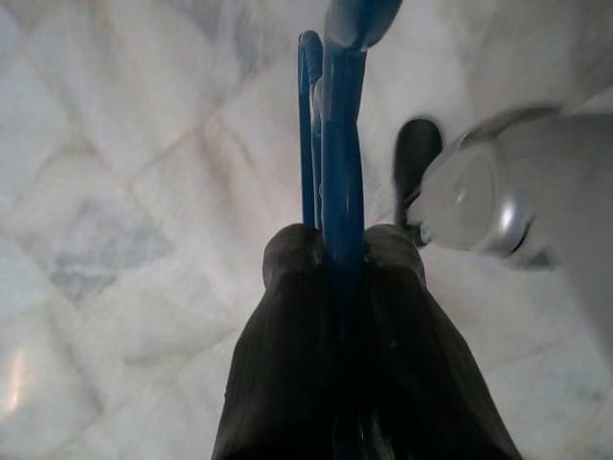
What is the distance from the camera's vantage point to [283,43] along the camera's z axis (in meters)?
0.546

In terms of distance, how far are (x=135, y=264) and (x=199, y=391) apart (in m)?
0.270

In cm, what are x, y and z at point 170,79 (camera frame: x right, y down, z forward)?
(-20.8, -23.3, 58.2)

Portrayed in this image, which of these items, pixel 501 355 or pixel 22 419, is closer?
pixel 501 355

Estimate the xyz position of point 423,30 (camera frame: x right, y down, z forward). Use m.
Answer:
(0.161, -0.277, 0.522)

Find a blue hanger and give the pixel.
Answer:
(340, 143)

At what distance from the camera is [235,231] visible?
25.34 inches

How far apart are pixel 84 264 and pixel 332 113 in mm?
752

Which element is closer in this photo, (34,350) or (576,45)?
(576,45)

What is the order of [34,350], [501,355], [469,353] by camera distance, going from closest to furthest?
[469,353] < [501,355] < [34,350]

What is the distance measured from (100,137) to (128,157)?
0.185 feet

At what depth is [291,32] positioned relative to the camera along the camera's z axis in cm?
54.0

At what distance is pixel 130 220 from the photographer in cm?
66.7

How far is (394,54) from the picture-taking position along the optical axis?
21.03 inches

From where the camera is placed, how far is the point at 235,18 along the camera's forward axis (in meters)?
0.545

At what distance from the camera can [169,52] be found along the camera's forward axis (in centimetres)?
57.0

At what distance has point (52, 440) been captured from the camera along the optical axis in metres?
0.855

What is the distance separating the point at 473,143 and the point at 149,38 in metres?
0.517
